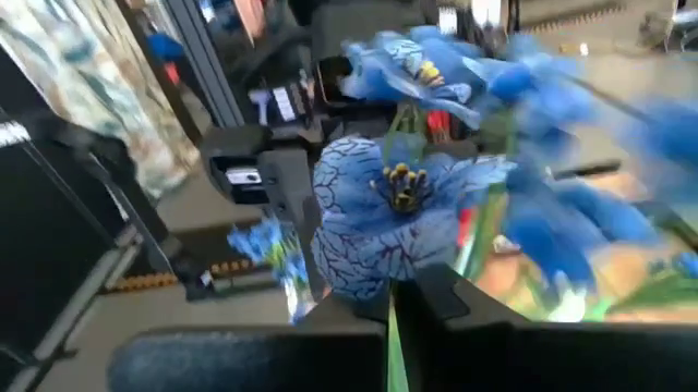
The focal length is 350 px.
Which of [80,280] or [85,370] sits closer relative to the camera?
[85,370]

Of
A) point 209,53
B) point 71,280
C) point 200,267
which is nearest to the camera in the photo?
point 209,53

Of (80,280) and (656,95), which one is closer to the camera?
(80,280)

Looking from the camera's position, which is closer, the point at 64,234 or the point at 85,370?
the point at 85,370

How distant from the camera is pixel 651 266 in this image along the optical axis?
2.042 ft

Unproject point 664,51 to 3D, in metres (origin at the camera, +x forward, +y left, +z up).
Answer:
(3.094, -2.793, 1.242)

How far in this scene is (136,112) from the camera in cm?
277.7

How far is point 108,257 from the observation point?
2.241m

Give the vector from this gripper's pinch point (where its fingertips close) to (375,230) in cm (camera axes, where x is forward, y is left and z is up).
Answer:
(-3.1, 0.4, 1.0)

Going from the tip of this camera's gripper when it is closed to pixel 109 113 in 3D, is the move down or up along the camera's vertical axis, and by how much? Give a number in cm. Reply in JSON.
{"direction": "up", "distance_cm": 58.7}

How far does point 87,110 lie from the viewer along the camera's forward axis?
2375 millimetres

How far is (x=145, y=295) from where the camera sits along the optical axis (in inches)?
74.68

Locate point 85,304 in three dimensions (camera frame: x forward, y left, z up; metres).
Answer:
(1.897, 1.415, -0.604)

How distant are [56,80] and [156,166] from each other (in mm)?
879

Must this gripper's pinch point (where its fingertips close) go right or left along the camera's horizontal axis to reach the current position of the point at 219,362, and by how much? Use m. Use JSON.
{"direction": "left", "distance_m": 0.023}

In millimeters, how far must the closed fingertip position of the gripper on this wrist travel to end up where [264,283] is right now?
729

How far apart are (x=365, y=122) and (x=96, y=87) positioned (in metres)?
2.954

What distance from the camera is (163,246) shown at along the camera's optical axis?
710mm

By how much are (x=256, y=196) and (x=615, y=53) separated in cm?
420.2

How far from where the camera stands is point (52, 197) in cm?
203.0

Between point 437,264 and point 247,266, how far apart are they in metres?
0.812

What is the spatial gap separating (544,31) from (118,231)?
15.670ft

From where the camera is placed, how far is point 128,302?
6.177 feet

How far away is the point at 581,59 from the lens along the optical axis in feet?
11.042

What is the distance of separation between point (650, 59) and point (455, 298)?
4105 millimetres

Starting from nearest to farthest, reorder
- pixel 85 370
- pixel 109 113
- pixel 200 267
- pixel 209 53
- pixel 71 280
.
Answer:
1. pixel 209 53
2. pixel 200 267
3. pixel 85 370
4. pixel 71 280
5. pixel 109 113

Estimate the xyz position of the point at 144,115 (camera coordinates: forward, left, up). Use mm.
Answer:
(2850, 1643, 623)
